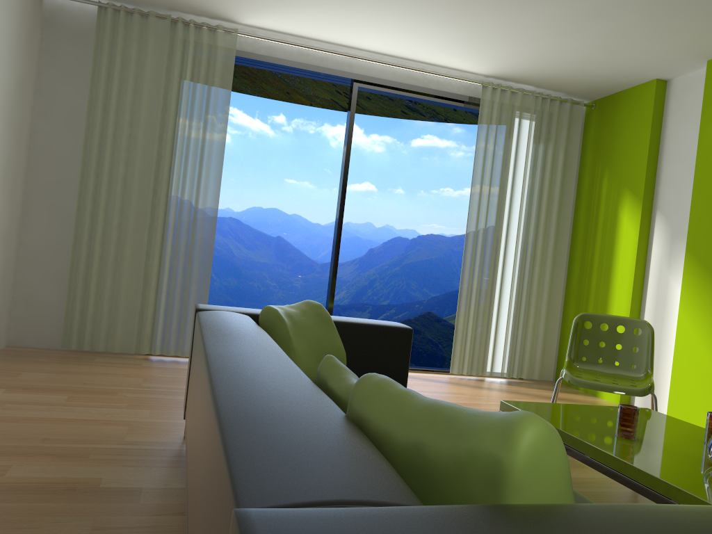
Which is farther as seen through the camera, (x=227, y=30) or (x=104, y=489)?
(x=227, y=30)

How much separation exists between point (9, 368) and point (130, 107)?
6.69 ft

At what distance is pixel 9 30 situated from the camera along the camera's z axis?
381 centimetres

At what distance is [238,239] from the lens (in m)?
11.1

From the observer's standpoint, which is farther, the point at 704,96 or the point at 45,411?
the point at 704,96

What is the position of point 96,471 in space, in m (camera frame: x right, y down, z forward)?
(-0.98, 0.77, 2.34)

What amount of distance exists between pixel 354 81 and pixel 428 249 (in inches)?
256

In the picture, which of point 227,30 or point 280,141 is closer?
point 227,30

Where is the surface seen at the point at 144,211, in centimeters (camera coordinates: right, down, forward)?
(-160, -42, 465)

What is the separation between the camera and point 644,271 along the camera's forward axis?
4969 millimetres

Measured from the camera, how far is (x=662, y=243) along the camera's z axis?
4.83 metres

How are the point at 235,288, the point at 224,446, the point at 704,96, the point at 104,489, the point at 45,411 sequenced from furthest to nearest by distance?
the point at 235,288
the point at 704,96
the point at 45,411
the point at 104,489
the point at 224,446

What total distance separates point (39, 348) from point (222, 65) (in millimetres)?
2544

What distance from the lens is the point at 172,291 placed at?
186 inches

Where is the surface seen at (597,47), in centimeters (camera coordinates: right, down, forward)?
(174, -158, 445)

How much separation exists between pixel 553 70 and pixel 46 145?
399cm

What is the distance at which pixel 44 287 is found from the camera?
4605 millimetres

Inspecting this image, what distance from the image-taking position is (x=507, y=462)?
76cm

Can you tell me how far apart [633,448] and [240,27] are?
4.13 metres

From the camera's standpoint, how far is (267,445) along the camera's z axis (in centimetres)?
87

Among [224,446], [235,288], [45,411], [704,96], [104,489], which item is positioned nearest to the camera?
[224,446]

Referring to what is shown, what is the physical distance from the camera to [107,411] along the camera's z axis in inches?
123

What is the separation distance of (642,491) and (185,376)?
306cm
